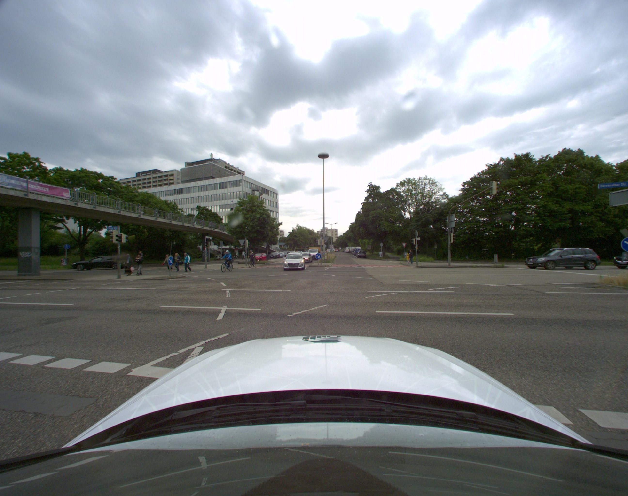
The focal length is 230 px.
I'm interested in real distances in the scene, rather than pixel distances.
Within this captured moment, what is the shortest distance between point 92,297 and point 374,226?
1576 inches

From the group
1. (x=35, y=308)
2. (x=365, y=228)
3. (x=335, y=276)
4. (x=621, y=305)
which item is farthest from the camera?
(x=365, y=228)

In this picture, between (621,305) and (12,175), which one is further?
(12,175)

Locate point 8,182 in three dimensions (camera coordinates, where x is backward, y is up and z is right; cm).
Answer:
(-1471, 399, -1939)

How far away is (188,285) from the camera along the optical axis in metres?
10.5

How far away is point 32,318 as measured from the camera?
205 inches

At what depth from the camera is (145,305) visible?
6.46 meters

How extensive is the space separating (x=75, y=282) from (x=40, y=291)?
3603 millimetres

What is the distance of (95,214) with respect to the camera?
20895 millimetres

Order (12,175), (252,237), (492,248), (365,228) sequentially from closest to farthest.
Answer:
(12,175) → (252,237) → (492,248) → (365,228)

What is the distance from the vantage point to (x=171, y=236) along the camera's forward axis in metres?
38.4

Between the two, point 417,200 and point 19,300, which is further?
point 417,200

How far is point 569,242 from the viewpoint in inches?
1249

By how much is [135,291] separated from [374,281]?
9735 millimetres

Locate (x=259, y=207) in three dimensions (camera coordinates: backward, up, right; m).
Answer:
(-30.50, 5.02, -7.65)

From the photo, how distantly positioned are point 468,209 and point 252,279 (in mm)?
37734

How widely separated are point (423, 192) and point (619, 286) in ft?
129

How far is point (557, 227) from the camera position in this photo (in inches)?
1035

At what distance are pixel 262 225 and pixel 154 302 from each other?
79.4ft

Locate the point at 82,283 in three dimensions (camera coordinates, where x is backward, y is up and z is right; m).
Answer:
(-11.80, -1.85, -11.86)

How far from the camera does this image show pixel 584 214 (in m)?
31.8

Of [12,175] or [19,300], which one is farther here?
[12,175]

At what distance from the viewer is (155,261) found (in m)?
39.9
